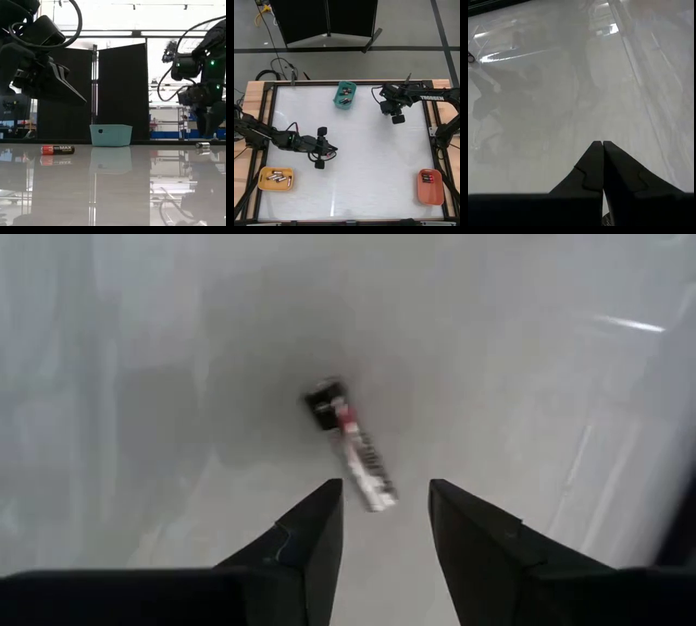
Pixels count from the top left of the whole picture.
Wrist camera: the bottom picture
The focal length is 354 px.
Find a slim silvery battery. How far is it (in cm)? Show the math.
Position in the image: (352, 446)
Endpoints: (318, 383), (389, 507)
Size in pixels = √((389 - 318)² + (507 - 383)²) = 143 px
Physical size ≈ 5.3 cm
Depth = focal length · physical size / size in pixels = 354 · 5.3 / 143 = 13.1 cm
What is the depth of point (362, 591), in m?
0.15
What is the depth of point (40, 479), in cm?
11.1
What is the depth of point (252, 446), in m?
0.12
